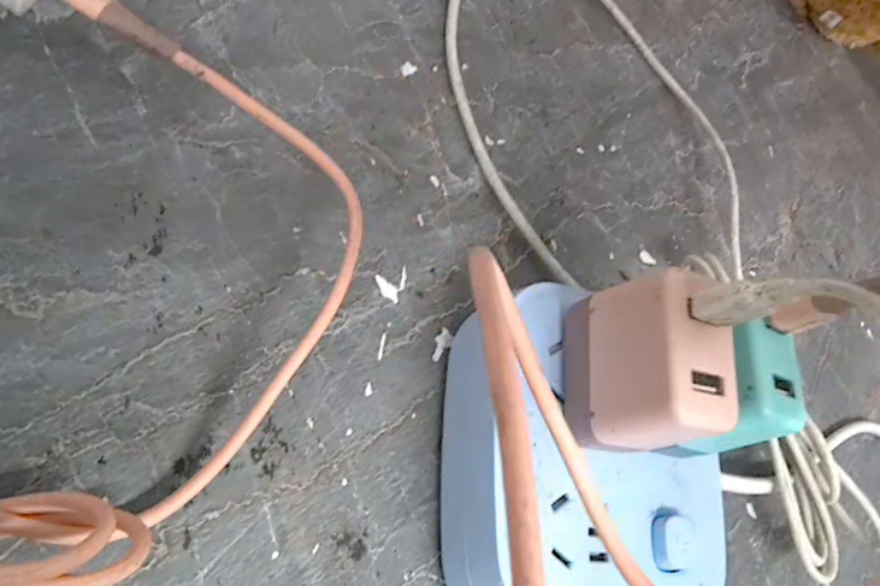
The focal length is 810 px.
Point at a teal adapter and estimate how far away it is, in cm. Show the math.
Location: (774, 416)
Edge pixels: (735, 449), (789, 334)
Span in the image = √((789 - 735)² + (449 - 334)²) = 127 px
True span ≈ 3.6 cm
Distance = focal length × true span / span in the image = 810 × 3.6 / 127 = 23.0 cm
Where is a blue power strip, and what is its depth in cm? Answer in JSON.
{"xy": [661, 492], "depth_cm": 25.0}
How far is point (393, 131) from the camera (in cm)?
26.6
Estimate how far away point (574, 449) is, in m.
0.22
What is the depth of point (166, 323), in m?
0.20
